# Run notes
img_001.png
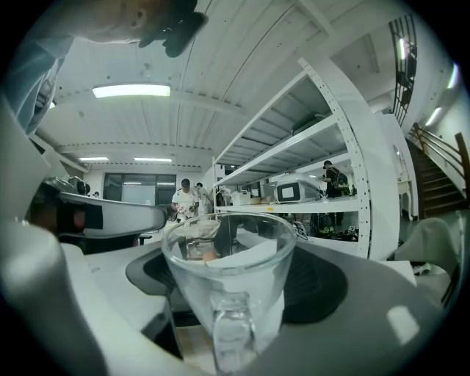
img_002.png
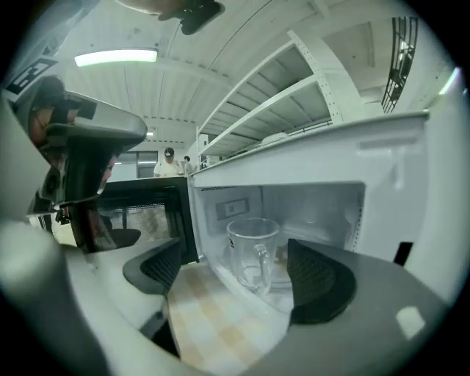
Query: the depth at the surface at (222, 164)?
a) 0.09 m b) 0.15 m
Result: b
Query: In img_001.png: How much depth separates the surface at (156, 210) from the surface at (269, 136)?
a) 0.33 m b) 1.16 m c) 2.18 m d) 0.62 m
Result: b
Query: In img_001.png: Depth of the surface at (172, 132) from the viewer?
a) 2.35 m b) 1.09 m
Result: a
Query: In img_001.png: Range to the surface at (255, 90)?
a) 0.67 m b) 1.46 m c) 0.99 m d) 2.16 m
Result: b
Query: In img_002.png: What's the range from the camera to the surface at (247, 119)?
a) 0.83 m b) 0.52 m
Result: a
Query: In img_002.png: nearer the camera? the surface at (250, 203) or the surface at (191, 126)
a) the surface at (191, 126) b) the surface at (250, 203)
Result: b
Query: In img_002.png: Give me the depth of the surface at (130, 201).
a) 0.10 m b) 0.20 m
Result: b
